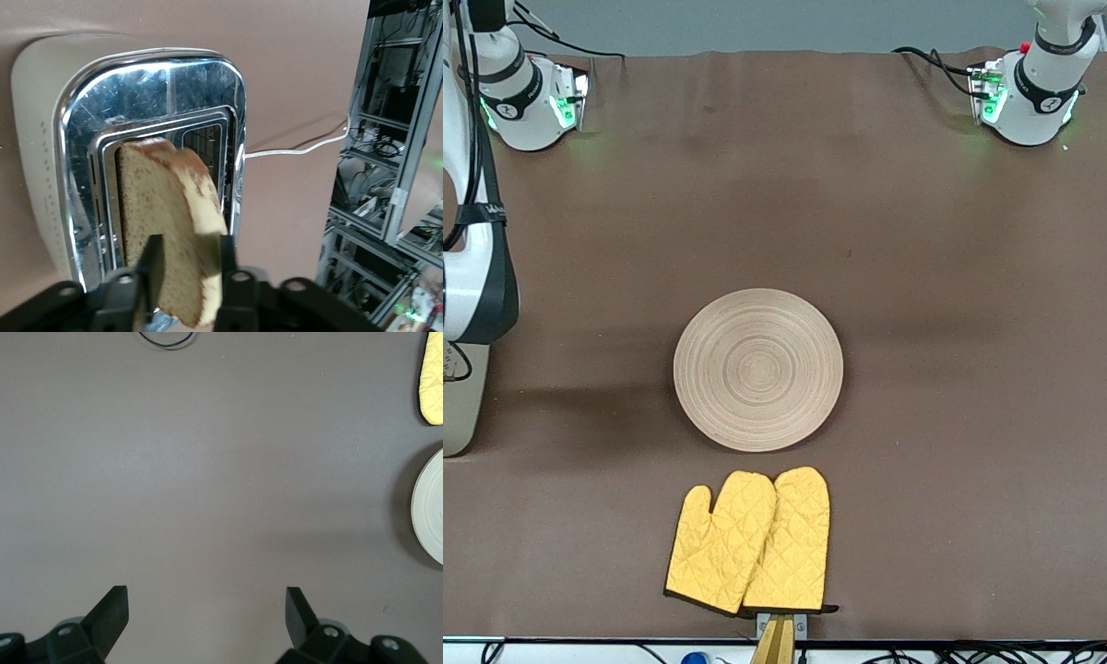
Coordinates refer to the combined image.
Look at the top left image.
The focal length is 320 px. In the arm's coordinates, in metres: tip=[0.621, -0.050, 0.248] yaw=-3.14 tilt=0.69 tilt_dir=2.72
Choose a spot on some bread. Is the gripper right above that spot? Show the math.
Bread: pixel (165, 208)
Spot straight below the gripper: (188, 248)
Gap right in the picture ≈ 0.000 m
Gap up in the picture ≈ 0.012 m
Picture right, in the arm's axes = (cos(yaw), sin(yaw)) = (cos(-3.14), sin(-3.14)) = (-1.000, -0.002)
Picture up, in the arm's axes = (-sin(yaw), cos(yaw)) = (0.002, -1.000)
Move = gap right × picture right + gap up × picture up = 0.000 × (-1.000, -0.002) + 0.012 × (0.002, -1.000) = (0.000, -0.012) m
Target = tip + move = (0.621, -0.050) + (0.000, -0.012) = (0.621, -0.062) m
Length of the move = √(0.000² + (-0.012)²) = 0.012 m
Lined up (within 0.02 m)? 0.012 < 0.02, so yes
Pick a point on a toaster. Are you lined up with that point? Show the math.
Toaster: pixel (37, 142)
Spot straight below the gripper: (188, 248)
Gap right in the picture ≈ -0.044 m
Gap up in the picture ≈ 0.036 m
Picture right, in the arm's axes = (cos(yaw), sin(yaw)) = (cos(-3.14), sin(-3.14)) = (-1.000, -0.002)
Picture up, in the arm's axes = (-sin(yaw), cos(yaw)) = (0.002, -1.000)
Move = gap right × picture right + gap up × picture up = -0.044 × (-1.000, -0.002) + 0.036 × (0.002, -1.000) = (0.044, -0.036) m
Target = tip + move = (0.621, -0.050) + (0.044, -0.036) = (0.665, -0.086) m
Length of the move = √(0.044² + (-0.036)²) = 0.057 m
Lined up (within 0.02 m)? 0.057 ≥ 0.02, so no
